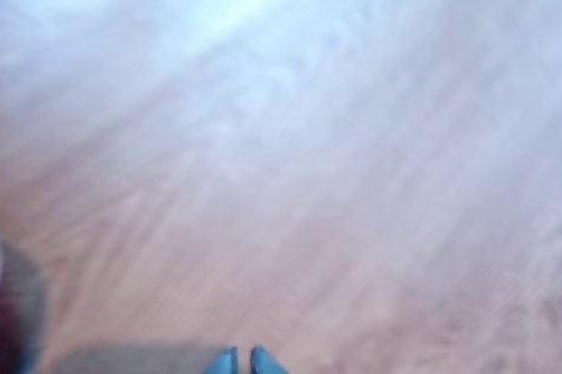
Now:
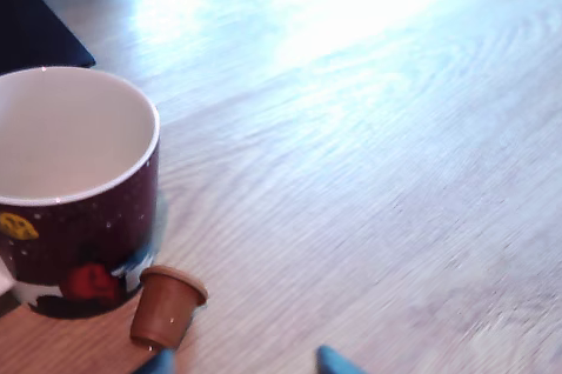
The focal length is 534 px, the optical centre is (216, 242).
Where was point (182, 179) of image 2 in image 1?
[60, 247]
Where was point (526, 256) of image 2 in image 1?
[429, 281]
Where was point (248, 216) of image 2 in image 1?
[139, 283]
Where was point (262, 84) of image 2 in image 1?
[139, 103]
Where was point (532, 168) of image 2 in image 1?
[428, 169]
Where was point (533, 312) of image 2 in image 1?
[441, 348]
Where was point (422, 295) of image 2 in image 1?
[330, 349]
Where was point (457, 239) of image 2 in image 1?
[360, 271]
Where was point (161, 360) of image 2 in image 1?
on the gripper
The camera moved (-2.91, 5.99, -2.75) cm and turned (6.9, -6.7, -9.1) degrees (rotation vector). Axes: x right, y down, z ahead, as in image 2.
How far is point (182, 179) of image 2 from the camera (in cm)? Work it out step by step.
In image 1: (60, 247)
Lens distortion: small
Without the rotation = (60, 247) rotated by (-6.9, 6.7, 9.1) degrees = (121, 291)
Disparity in y = 291 - 179 = 112 px
Pixels from centre = 291 - 242 = 49 px
Depth = (focal length * move down - pixels from centre * move ahead) / disparity = (534 * 5.99 - 49 * (-2.75)) / 112 = (3198.66 - (-134.75)) / 112 = 3333.41 / 112 = 29.8 cm
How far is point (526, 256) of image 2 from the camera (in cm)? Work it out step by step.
In image 1: (429, 281)
Lens distortion: small
Without the rotation = (429, 281) rotated by (-6.9, 6.7, 9.1) degrees = (495, 392)
Disparity in y = 392 - 256 = 136 px
Pixels from centre = 392 - 242 = 150 px
Depth = (focal length * move down - pixels from centre * move ahead) / disparity = (534 * 5.99 - 150 * (-2.75)) / 136 = (3198.66 - (-412.5)) / 136 = 3611.16 / 136 = 26.6 cm
